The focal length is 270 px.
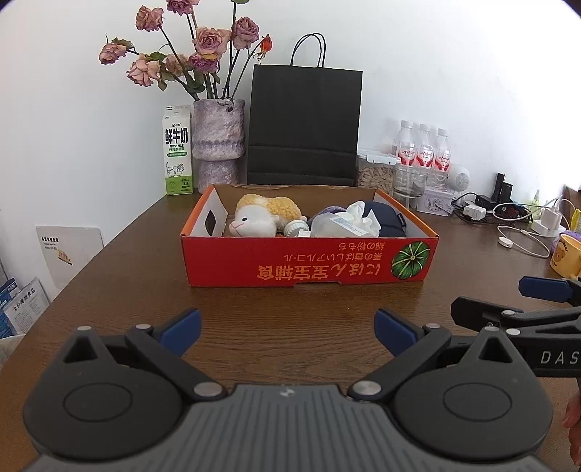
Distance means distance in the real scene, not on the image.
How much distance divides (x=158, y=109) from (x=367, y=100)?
0.58m

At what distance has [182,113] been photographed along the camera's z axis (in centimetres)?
57.4

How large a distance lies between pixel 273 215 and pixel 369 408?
0.32 m

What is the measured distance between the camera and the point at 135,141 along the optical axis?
2.206ft

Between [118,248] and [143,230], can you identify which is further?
[143,230]

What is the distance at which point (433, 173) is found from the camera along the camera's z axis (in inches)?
26.28

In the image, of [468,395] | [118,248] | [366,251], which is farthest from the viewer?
[118,248]

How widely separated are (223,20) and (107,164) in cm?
55.6

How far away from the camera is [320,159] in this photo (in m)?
0.60

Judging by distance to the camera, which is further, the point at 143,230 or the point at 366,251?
the point at 143,230

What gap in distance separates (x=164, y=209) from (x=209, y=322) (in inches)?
15.13

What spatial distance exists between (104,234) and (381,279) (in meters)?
0.92

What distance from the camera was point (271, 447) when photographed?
40 mm

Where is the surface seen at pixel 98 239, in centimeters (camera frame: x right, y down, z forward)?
(-69.3, -1.6, 81.8)

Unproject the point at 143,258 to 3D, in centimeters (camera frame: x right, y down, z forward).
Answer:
(-22.1, 2.3, 37.3)

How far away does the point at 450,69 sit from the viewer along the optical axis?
569 millimetres

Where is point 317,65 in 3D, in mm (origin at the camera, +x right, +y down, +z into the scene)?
(76, -462, 592)

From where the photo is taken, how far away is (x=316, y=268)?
0.32m

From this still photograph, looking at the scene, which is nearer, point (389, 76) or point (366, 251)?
point (366, 251)

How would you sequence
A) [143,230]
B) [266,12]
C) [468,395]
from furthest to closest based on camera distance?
[266,12], [143,230], [468,395]

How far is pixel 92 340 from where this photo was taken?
2.75 inches

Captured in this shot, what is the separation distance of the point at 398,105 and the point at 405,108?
0.02 metres

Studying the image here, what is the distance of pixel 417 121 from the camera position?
650 millimetres
